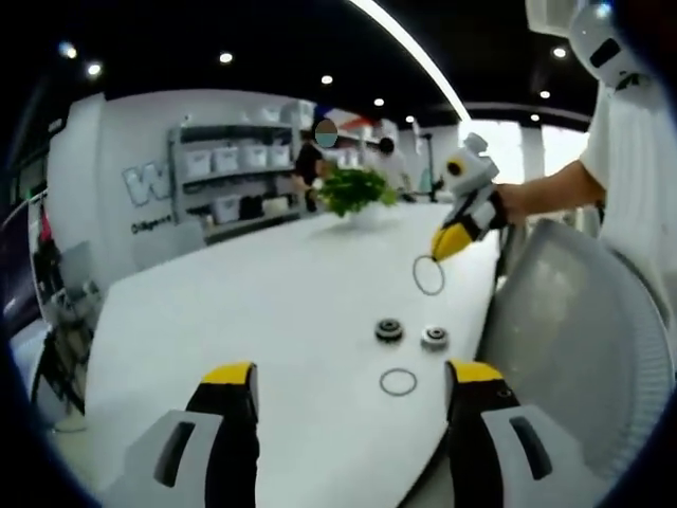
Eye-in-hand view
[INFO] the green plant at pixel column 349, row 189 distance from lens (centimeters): 93.9
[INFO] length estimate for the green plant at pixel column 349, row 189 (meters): 0.303
